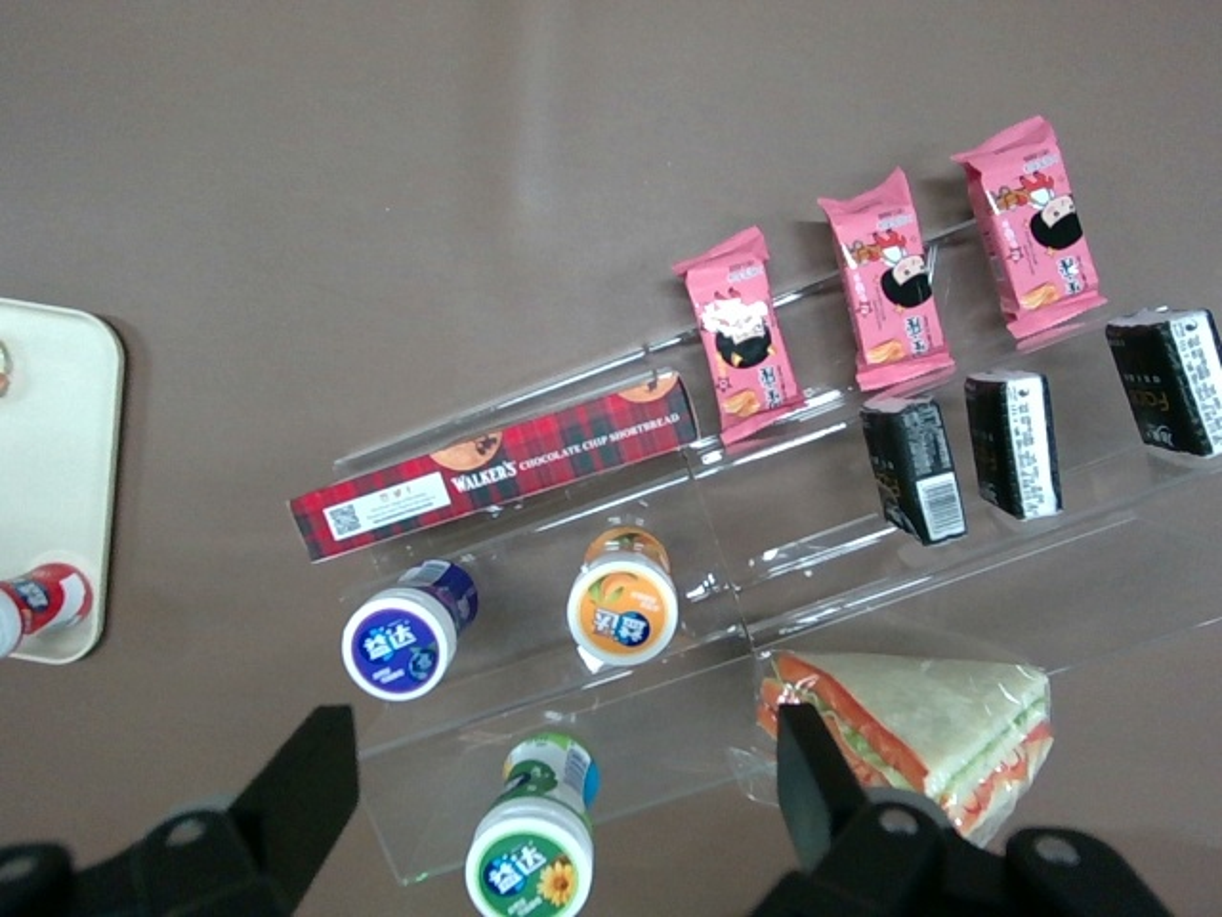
[request] Please work out how wide the red tartan shortbread box located at x=493, y=474 is. Measure in centimeters.
[reply] 4.1
[request] Need the farther of the sandwich located at x=925, y=738 and the red tartan shortbread box located at x=493, y=474 from the camera.
[reply] red tartan shortbread box
[request] What size is the red tartan shortbread box located at x=493, y=474 along its longest edge in centimeters?
[reply] 23.4
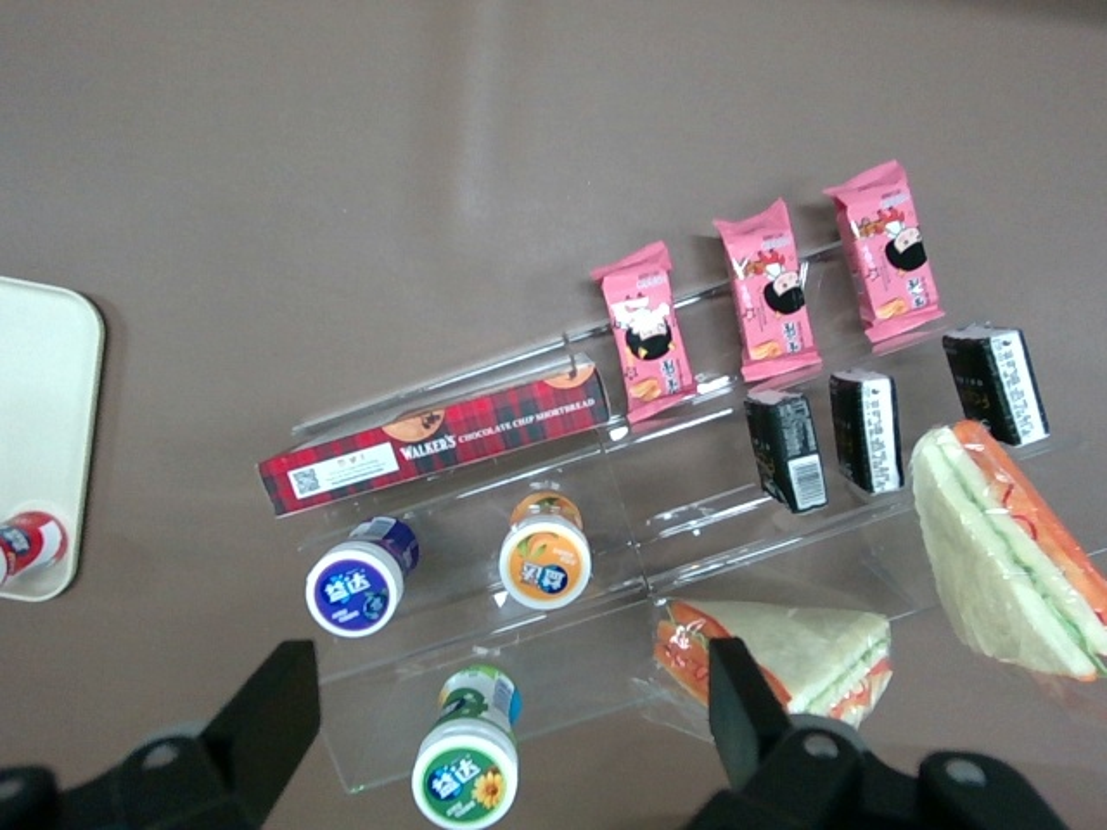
[request] Please work out how wide the biscuit box located at x=441, y=448 is. Measure in centimeters.
[reply] 4.2
[request] Need the farther of the tray located at x=38, y=407 and the biscuit box located at x=441, y=448 from the camera.
[reply] tray
[request] What size is the biscuit box located at x=441, y=448 along its longest edge in centimeters?
[reply] 23.6
